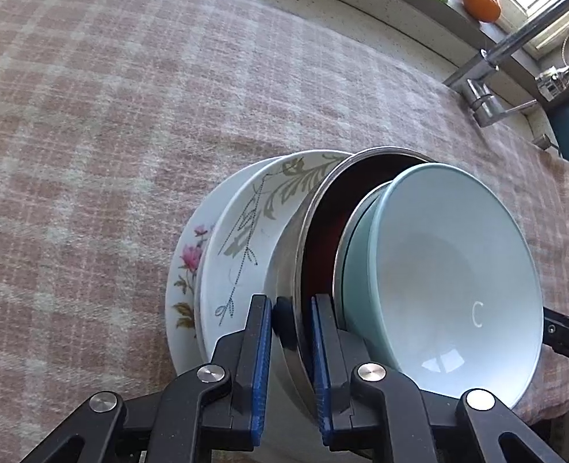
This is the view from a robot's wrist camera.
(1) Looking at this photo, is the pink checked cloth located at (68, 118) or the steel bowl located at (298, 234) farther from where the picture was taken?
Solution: the pink checked cloth
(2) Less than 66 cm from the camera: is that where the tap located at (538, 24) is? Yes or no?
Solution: yes
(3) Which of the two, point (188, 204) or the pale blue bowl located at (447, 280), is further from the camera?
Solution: point (188, 204)
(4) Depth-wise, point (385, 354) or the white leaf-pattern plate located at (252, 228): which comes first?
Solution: point (385, 354)
